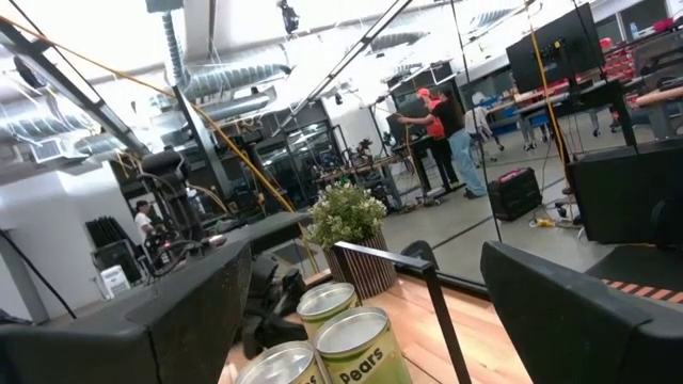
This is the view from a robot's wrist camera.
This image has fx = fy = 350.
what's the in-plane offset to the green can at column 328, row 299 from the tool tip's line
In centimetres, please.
2.2 centimeters to the left, then 18.6 centimeters down
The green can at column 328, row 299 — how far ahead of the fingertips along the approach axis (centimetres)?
about 22.0 centimeters
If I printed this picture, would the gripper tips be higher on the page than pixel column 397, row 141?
no
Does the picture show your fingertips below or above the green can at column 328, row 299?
above
